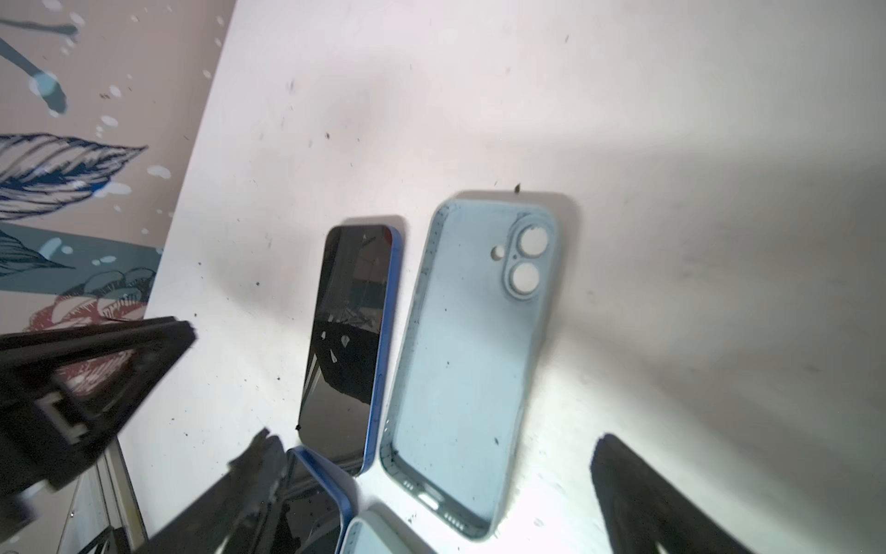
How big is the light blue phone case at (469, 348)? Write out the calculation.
Real size ≈ 15.6 cm
Edge pixels: (433, 510), (503, 203)
Size in pixels = √((503 - 433)² + (510 - 203)²) = 315 px
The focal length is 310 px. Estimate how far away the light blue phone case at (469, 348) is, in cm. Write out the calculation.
Depth = focal length · real size / size in pixels = 310 · 15.6 / 315 = 15.4 cm
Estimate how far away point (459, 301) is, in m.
0.17
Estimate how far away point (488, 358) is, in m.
0.16
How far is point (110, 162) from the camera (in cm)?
44.3
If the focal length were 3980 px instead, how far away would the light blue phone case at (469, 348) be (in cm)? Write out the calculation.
Depth = focal length · real size / size in pixels = 3980 · 15.6 / 315 = 197.1 cm
